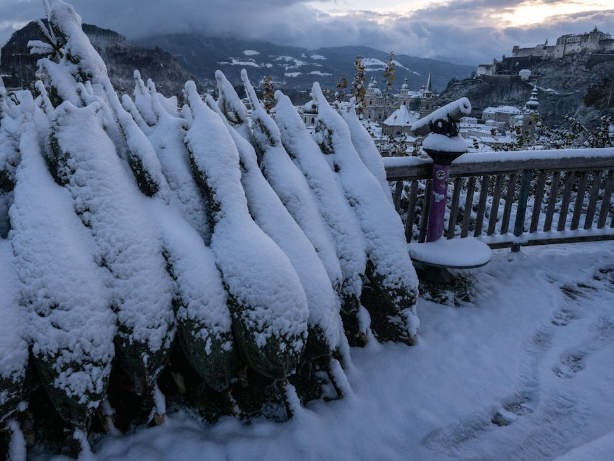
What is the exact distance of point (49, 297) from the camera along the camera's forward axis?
195 centimetres

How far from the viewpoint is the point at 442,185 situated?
438cm

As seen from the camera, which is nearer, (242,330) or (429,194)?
(242,330)

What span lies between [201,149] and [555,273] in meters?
4.11

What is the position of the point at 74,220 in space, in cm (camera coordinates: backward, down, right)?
(-215, -5, -118)

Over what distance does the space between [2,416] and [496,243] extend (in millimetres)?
4786

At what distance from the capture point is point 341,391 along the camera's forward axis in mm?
2935

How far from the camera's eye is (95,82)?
3.10 m

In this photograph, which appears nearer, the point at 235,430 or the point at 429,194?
the point at 235,430

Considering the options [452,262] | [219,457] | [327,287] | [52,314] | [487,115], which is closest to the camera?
[52,314]

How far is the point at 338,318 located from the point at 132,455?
140 cm

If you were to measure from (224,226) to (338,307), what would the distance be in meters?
0.97

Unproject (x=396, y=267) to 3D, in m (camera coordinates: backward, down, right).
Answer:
(-3.51, 0.27, 0.62)

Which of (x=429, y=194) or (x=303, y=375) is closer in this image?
(x=303, y=375)

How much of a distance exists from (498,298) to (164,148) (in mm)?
3320

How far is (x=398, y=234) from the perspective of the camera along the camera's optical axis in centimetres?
363

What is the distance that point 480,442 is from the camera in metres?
2.78

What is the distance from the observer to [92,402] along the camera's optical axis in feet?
6.74

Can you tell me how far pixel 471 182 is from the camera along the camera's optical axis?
490 cm

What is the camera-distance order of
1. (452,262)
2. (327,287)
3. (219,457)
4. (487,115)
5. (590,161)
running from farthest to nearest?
(487,115) > (590,161) > (452,262) > (327,287) > (219,457)

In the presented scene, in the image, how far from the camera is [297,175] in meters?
3.34

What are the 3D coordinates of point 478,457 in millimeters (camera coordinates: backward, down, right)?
(-2660, 1185, 867)

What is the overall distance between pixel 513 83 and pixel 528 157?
250 ft
